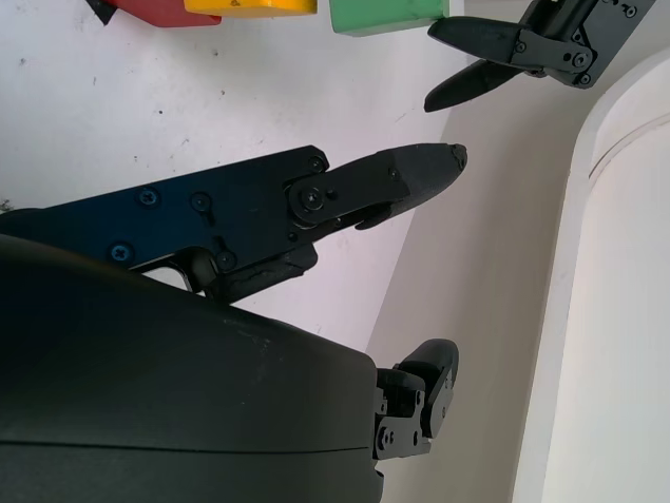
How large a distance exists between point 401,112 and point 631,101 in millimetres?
666

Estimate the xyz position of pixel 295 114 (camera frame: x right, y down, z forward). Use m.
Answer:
(-0.038, -0.134, 0.407)

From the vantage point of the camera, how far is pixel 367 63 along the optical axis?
0.536 metres

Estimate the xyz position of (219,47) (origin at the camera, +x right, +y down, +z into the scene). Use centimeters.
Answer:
(-8.3, -14.7, 30.1)

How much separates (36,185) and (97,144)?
0.040m

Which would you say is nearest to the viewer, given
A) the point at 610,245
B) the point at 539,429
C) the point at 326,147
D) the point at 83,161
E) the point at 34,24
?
the point at 34,24

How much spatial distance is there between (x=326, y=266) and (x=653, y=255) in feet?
2.469

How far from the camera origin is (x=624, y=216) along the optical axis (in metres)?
0.914

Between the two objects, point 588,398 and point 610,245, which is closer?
point 588,398

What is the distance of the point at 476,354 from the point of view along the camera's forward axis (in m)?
0.775

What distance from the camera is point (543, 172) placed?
935mm

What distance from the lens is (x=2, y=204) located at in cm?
19.6

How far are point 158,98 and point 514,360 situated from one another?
0.732 meters

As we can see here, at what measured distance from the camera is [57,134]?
211 millimetres

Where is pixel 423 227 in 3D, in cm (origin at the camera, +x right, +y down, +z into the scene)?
(19.1, -5.2, 89.3)

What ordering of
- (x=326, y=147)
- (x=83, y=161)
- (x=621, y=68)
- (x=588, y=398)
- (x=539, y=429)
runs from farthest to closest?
1. (x=621, y=68)
2. (x=588, y=398)
3. (x=539, y=429)
4. (x=326, y=147)
5. (x=83, y=161)

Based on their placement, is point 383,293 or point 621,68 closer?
point 383,293

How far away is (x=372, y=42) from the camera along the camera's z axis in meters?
0.542

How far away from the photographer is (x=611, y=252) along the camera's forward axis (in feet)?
2.857

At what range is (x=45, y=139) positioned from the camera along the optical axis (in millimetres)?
207

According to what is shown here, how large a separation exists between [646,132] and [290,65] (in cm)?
105.7

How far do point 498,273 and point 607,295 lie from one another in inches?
8.71

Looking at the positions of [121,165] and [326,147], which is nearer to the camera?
[121,165]
